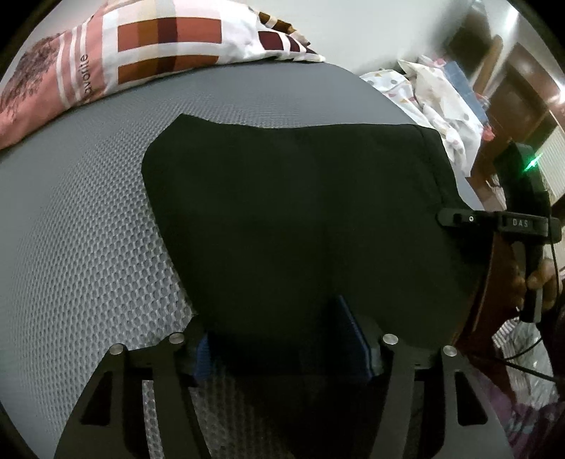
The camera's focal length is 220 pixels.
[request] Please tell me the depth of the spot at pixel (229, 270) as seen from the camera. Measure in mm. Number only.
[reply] 121
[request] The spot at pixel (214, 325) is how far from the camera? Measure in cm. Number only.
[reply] 10.4
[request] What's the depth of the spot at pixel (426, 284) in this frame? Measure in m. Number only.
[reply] 0.151
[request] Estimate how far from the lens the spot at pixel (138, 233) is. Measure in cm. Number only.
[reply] 12.6
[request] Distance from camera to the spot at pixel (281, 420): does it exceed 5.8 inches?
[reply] No
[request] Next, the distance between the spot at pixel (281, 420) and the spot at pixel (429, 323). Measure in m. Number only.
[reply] 0.129
